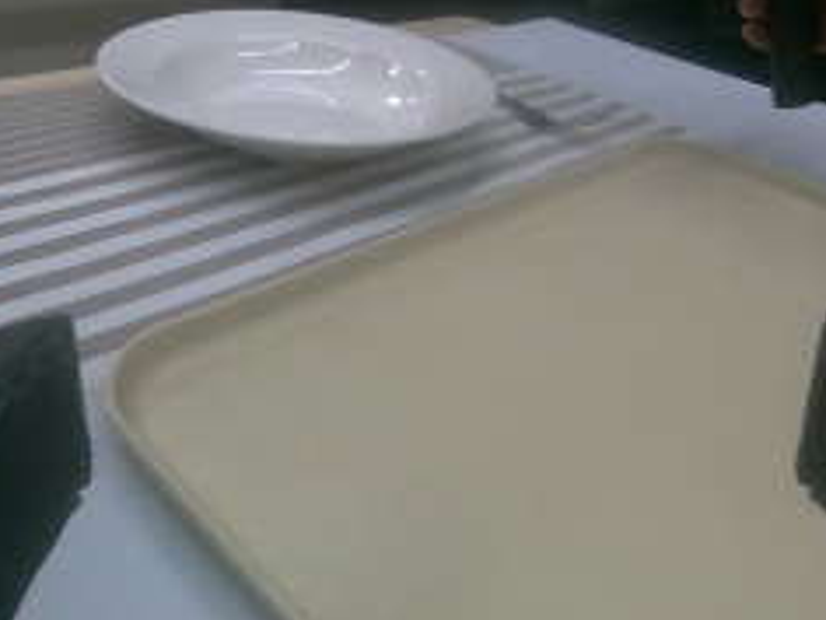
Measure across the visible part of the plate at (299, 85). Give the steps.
Real size: about 20.3 cm
Edges: (110, 85), (491, 85)
Size in pixels = 491 - 110 = 381 px
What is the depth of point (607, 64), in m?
0.607
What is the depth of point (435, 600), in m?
0.187
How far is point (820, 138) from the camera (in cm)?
51.7
